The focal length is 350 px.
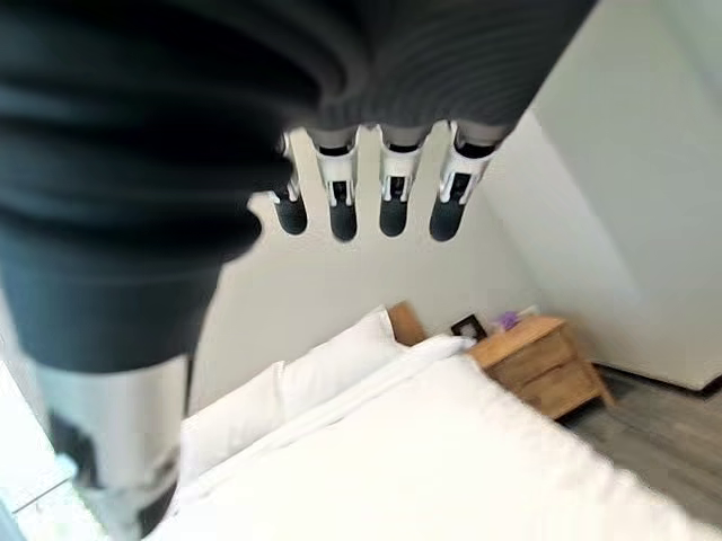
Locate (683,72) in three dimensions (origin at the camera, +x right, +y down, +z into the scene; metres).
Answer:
(0.866, -0.550, 0.891)

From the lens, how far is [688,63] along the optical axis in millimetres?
873

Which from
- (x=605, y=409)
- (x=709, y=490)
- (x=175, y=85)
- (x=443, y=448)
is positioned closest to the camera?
(x=175, y=85)

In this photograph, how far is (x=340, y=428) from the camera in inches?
39.56

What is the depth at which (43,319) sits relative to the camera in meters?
0.062

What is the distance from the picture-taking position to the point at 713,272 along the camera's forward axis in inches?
41.54

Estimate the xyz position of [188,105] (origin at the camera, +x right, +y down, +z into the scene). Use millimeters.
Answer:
(-22, -26, 52)

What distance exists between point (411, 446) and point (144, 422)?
0.725m

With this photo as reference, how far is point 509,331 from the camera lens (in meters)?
1.598

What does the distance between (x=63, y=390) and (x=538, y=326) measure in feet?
5.474

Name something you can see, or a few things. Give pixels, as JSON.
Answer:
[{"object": "wooden nightstand", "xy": [540, 360]}]

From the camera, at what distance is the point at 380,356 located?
59.10 inches

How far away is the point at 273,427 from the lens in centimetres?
144.6

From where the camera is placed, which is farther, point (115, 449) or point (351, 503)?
point (351, 503)

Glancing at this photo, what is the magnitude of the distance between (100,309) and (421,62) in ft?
0.245

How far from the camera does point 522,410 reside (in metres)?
0.685

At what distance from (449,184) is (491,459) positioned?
549mm

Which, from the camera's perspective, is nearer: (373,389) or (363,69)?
(363,69)
